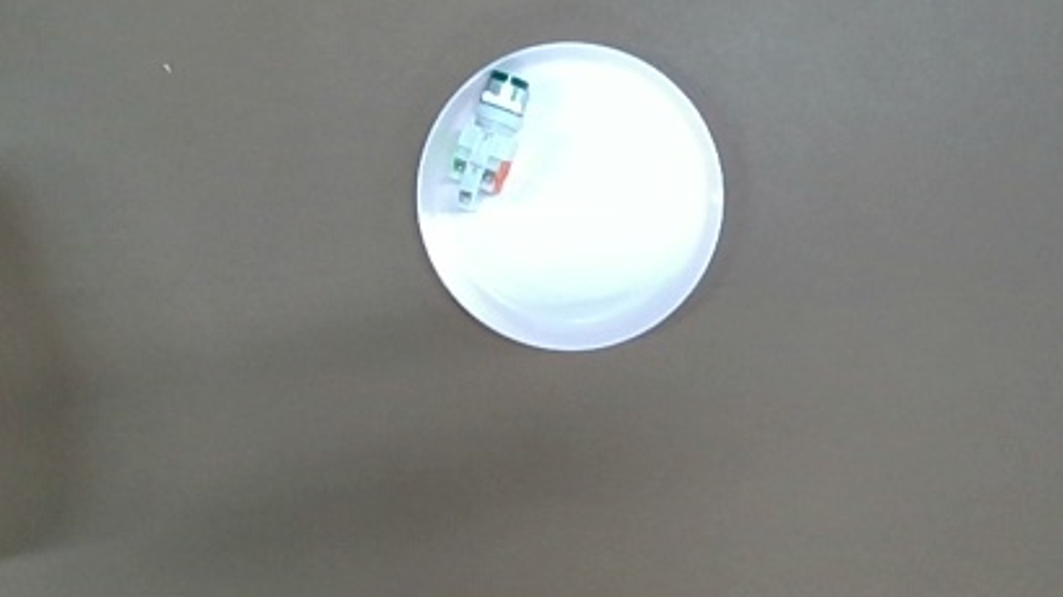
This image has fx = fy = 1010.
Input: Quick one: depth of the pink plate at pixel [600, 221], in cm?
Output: 61.8cm
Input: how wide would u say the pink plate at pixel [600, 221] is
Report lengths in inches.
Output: 7.2in
